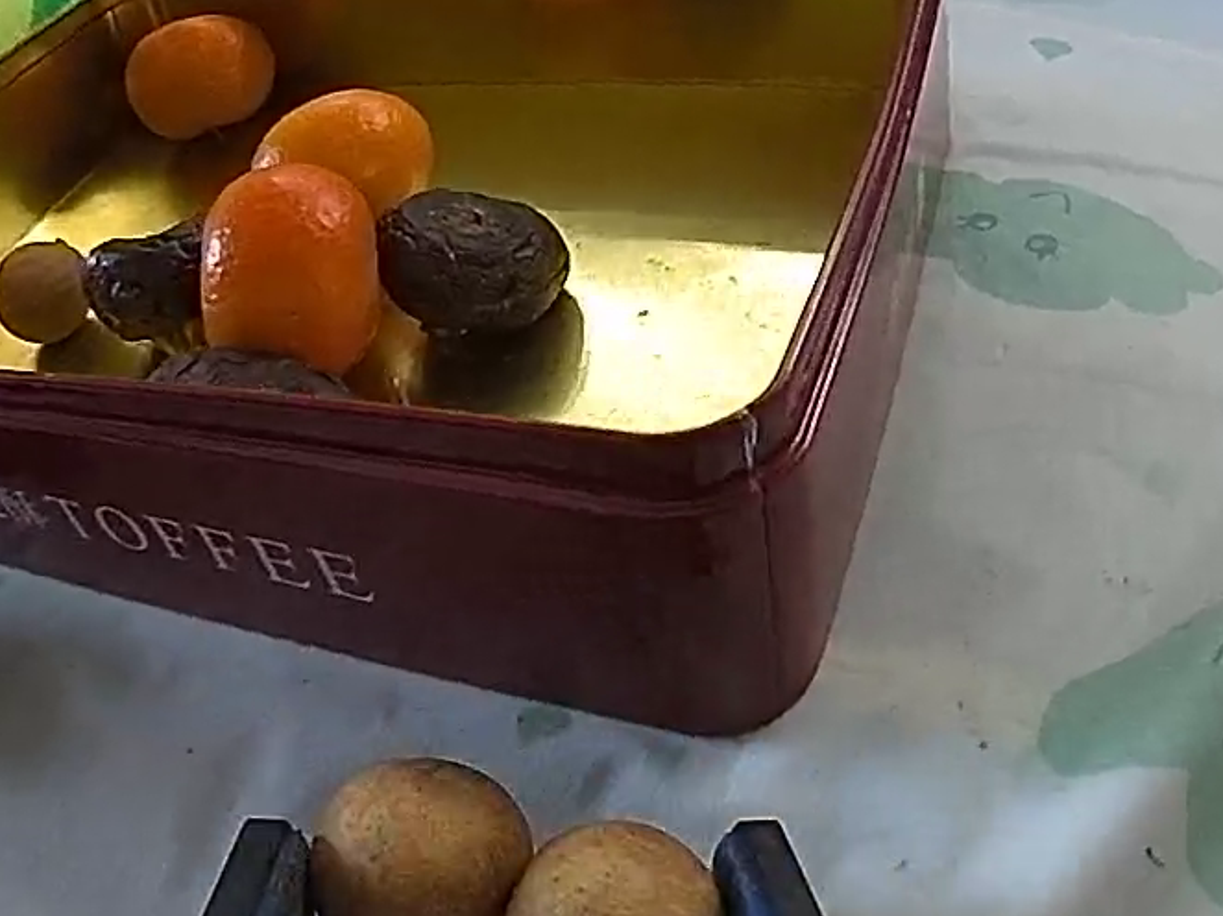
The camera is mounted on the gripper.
**in the image, relative to the dark wrinkled fruit near (460, 259), is the smoother oval orange fruit near (204, 69) left or right?
[A] left [B] right**
A

**Is the small orange near (287, 242) at a smaller or larger distance from the camera than the smoother oval orange fruit near (204, 69)? Select closer or farther.
[A] farther [B] closer**
B

**Is the dark wrinkled fruit near (460, 259) narrow enough to fit in a gripper that opens to 0.02 meters?
[A] Yes [B] No**
B

**Which way sideways should the small orange near (287, 242) move so that it sits halfway across the photo horizontally?
[A] left [B] right**
B

**To reach the smoother oval orange fruit near (204, 69) in this image, which way should the small orange near (287, 242) go vertically?
[A] down [B] up**
B

**If the robot picked up the dark wrinkled fruit near (460, 259) and carried it over to the smoother oval orange fruit near (204, 69), would it move up or down in the image?
[A] down [B] up**
B

